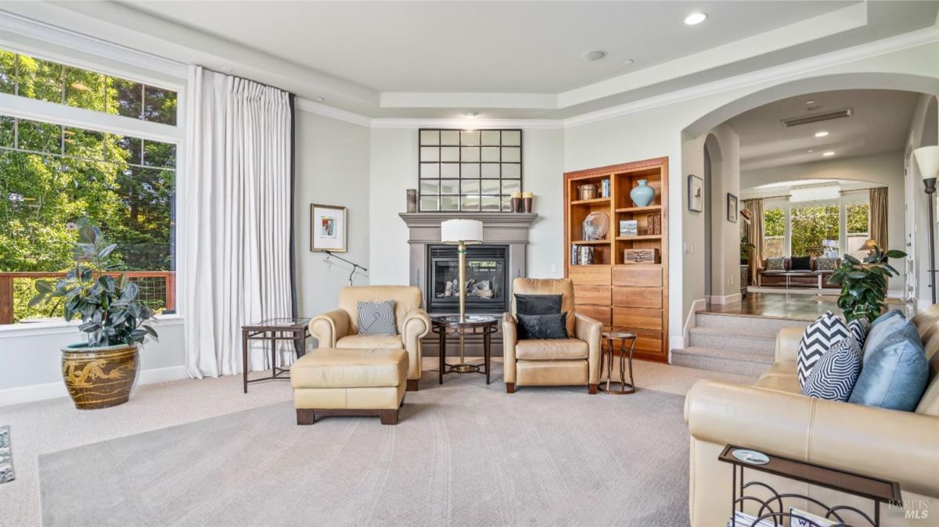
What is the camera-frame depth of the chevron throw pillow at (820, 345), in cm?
242.2
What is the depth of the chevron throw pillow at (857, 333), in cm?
241.6
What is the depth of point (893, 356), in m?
1.53
